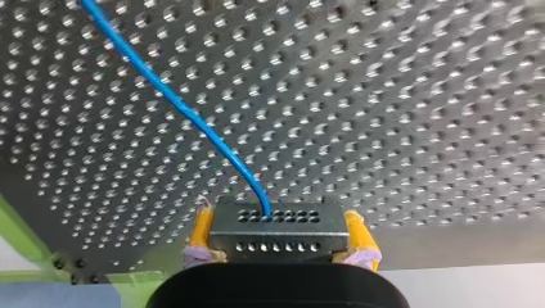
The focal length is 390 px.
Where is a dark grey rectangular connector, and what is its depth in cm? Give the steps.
Location: (297, 235)
Edges: (211, 229), (346, 229)
Size in the image = 346 - 211 = 135 px
True size: about 4.0 cm
Distance from the camera = focal length * true size / size in the image = 390 * 4.0 / 135 = 11.6 cm
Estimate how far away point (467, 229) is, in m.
0.336
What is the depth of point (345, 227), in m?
0.116
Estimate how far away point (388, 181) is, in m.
0.311
